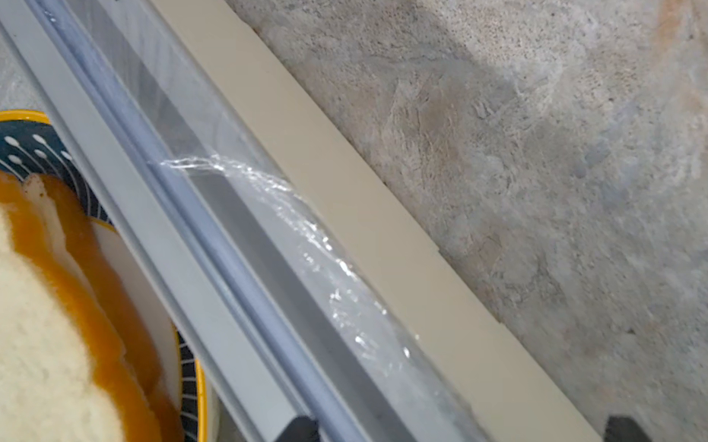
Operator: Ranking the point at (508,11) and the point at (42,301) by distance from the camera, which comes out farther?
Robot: point at (42,301)
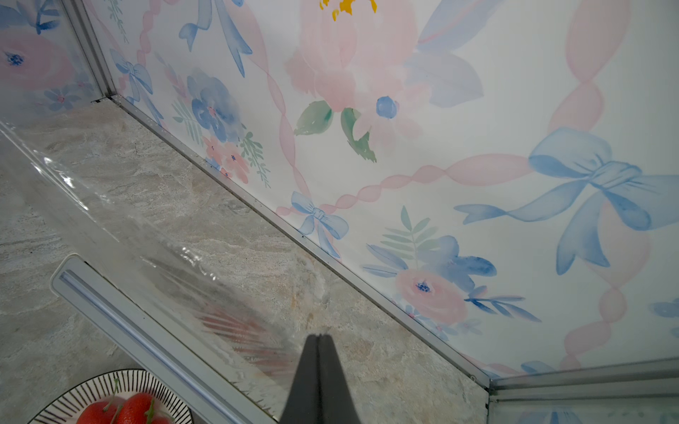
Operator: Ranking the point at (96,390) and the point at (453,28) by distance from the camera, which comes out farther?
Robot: point at (96,390)
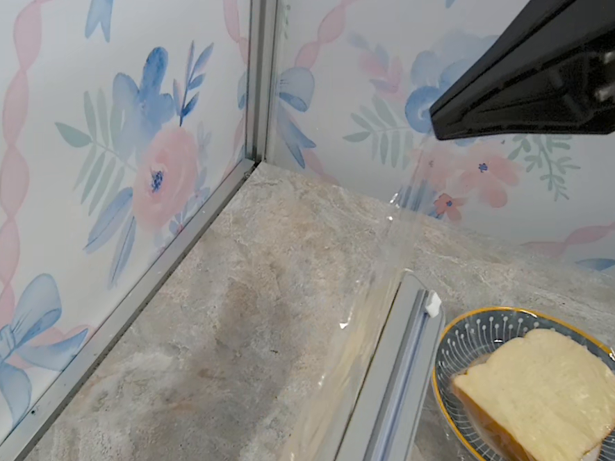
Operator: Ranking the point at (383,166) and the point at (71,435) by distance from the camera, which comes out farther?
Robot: point at (383,166)
